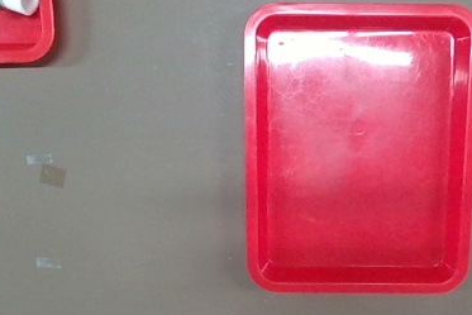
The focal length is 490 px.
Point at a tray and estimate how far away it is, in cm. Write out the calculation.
Location: (365, 146)
Edges: (360, 293), (364, 5)
Size in the image = sqrt((364 - 360)^2 + (293 - 5)^2) = 288 px
Real size: about 33.1 cm
Depth = focal length * real size / size in the image = 490 * 33.1 / 288 = 56.3 cm
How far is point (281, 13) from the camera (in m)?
0.536
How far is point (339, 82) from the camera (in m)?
0.576
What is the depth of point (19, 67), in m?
0.577
